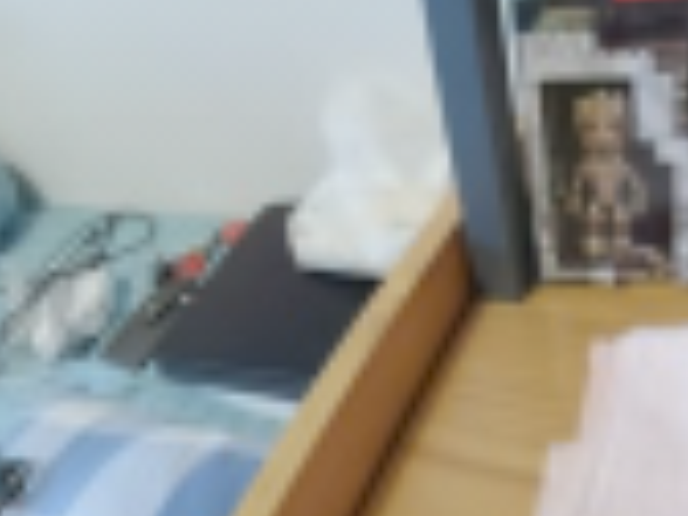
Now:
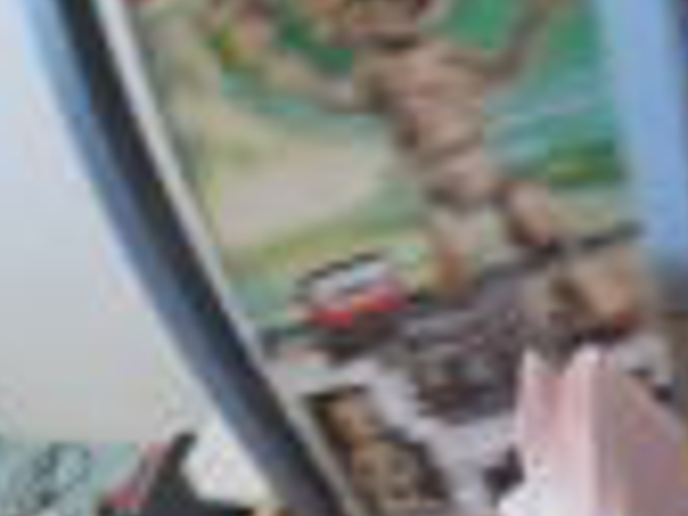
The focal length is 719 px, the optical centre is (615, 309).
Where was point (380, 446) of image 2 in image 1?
[617, 161]
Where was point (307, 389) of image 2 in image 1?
[556, 73]
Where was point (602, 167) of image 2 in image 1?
out of view
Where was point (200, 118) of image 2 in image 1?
out of view
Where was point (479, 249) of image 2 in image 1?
out of view
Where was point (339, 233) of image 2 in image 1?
out of view
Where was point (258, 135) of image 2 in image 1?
out of view
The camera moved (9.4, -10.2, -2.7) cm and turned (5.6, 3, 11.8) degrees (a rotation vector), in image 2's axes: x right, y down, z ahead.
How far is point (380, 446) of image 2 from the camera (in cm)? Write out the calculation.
Same point in image 1: (617, 161)
Lens distortion: too large to triangulate
Depth by eye ≈ 35.7 cm
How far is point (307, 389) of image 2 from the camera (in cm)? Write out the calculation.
Same point in image 1: (556, 73)
Lens distortion: too large to triangulate
Depth by eye ≈ 33.4 cm
